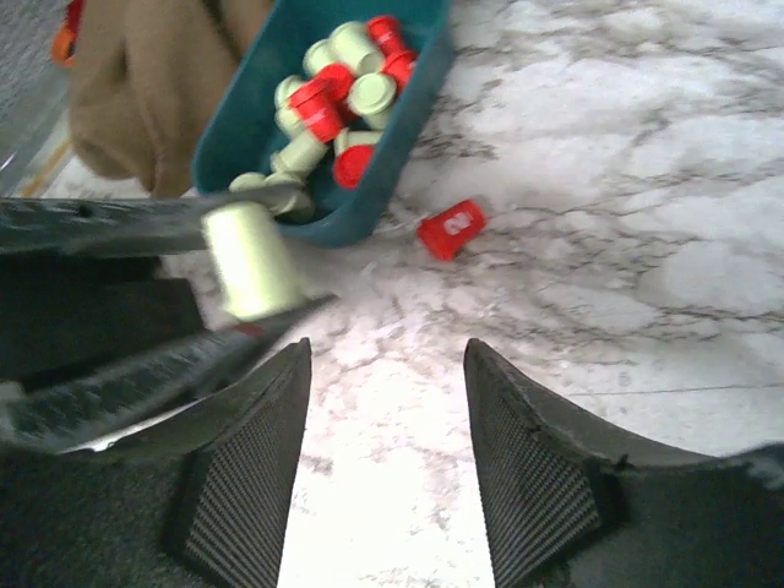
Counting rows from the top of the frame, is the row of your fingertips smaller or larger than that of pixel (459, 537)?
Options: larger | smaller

smaller

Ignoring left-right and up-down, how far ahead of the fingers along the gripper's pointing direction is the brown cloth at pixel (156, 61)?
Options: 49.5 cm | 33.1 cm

33.1 cm

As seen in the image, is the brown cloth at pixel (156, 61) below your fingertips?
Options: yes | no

no

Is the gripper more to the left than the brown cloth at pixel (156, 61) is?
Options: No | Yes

No

